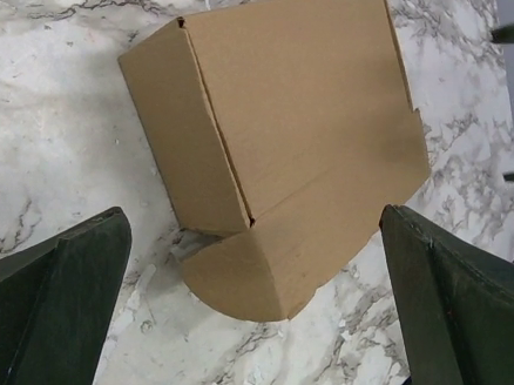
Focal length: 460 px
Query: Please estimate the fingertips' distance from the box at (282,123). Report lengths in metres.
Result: 0.082 metres
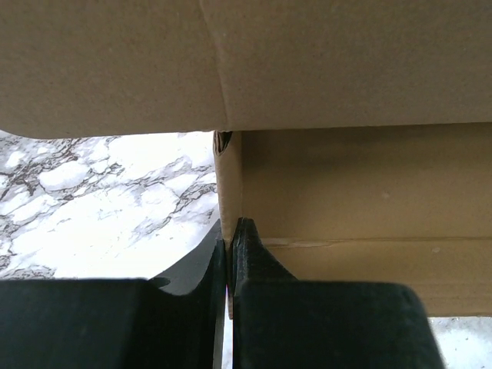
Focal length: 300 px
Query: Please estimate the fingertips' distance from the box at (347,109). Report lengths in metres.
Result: 0.091 metres
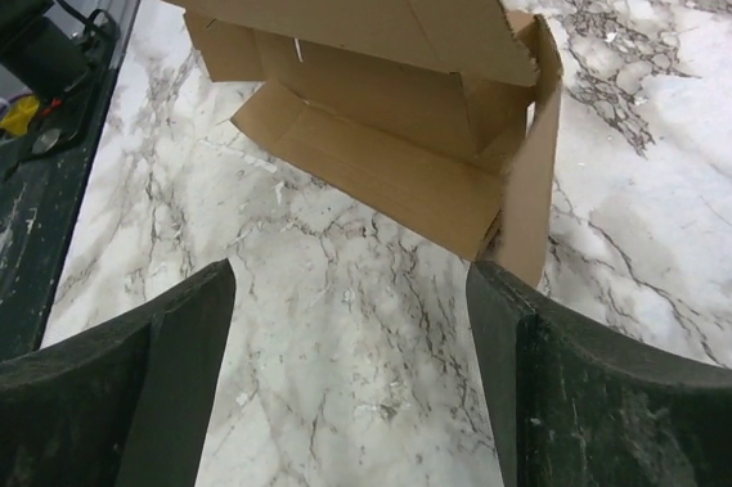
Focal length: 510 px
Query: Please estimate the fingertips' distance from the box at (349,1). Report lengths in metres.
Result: 0.089 metres
